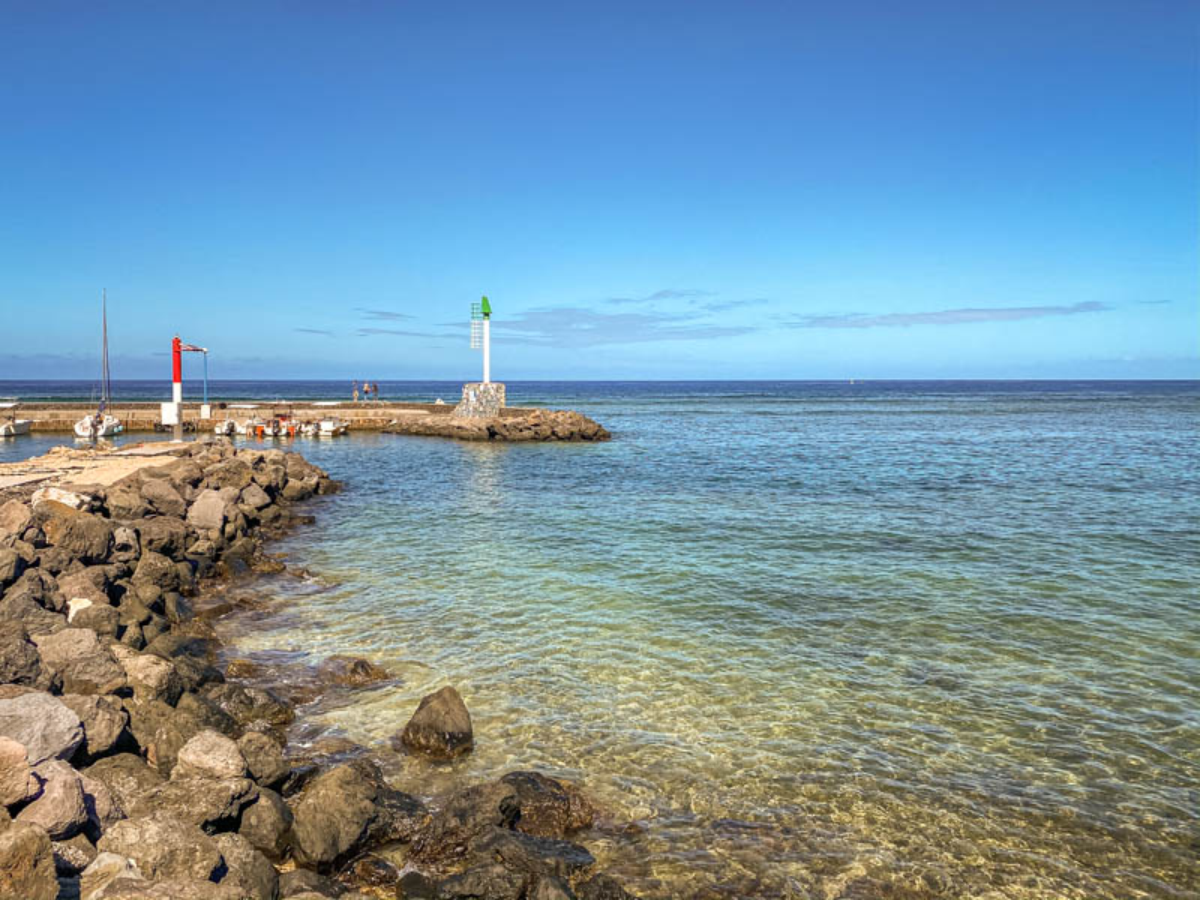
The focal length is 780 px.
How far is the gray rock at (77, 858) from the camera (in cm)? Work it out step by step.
Endpoints: (53, 860), (96, 850)
True span ≈ 31.6 cm
Span in the image = √((96 − 53)² + (860 − 850)²) = 44 px
Depth = focal length × true span / span in the image = 780 × 31.6 / 44 = 560.2 cm
